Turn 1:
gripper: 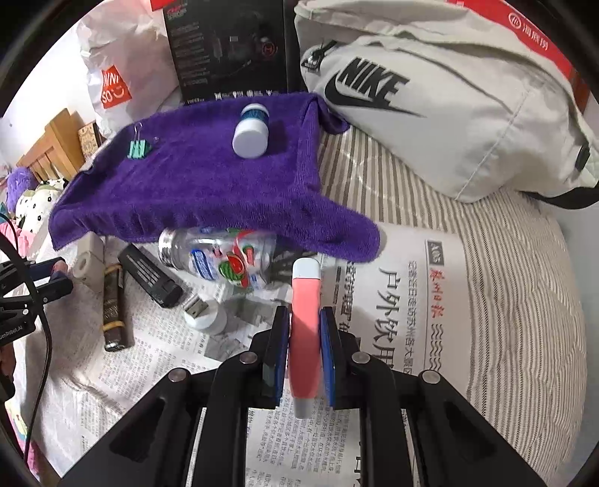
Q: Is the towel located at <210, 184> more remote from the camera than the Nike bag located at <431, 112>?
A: Yes
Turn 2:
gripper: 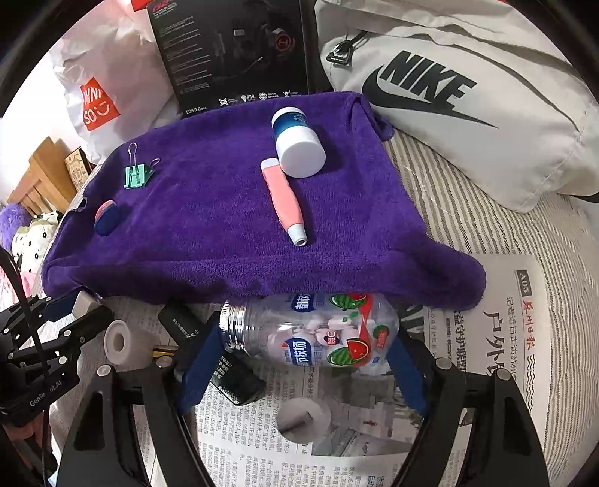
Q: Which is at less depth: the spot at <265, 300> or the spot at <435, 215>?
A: The spot at <265, 300>
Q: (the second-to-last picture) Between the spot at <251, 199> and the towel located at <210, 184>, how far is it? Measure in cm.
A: 9.0 cm
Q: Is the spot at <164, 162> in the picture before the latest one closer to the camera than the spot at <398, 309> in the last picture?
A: No
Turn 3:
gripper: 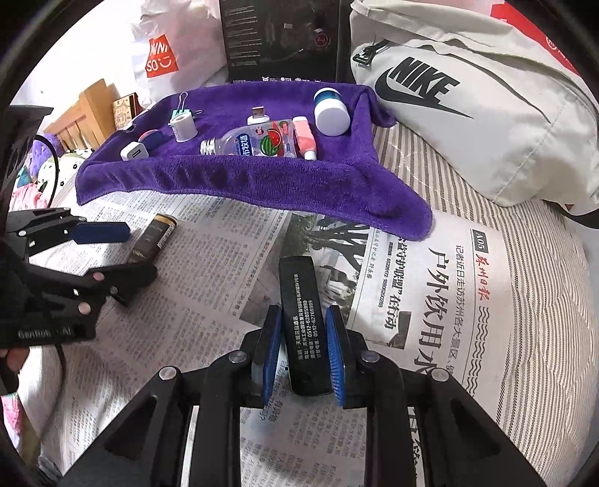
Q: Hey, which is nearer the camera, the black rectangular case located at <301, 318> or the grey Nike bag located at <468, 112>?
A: The black rectangular case
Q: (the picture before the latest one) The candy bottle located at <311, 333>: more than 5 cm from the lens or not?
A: Yes
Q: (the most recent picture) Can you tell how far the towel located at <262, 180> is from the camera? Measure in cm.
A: 15.2 cm
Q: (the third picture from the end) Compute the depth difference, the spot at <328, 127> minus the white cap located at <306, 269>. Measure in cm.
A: 12.2 cm
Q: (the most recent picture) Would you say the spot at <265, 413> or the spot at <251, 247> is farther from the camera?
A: The spot at <251, 247>
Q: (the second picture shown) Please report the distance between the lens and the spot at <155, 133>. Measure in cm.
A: 22.3 cm
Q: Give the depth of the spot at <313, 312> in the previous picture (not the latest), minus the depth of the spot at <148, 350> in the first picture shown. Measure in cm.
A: -3.2 cm
